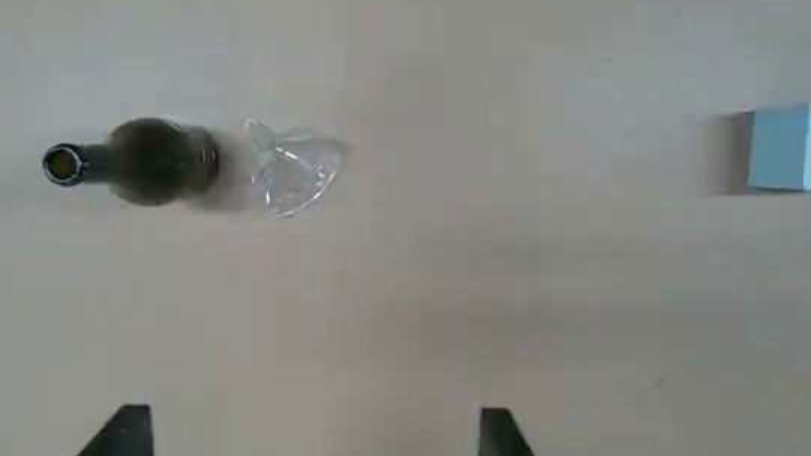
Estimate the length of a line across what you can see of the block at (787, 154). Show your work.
Actual size ≈ 9.0 cm
Opposite edges: (787, 107), (787, 189)
Apparent size = 189 - 107 = 82 px
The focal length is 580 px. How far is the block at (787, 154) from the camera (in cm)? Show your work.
Depth = focal length × actual size / apparent size = 580 × 9.0 / 82 = 63.7 cm
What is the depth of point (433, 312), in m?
0.706
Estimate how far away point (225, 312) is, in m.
0.707
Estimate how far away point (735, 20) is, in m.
0.665
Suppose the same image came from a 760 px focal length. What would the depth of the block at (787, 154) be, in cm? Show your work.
Depth = focal length × actual size / apparent size = 760 × 9.0 / 82 = 83.4 cm
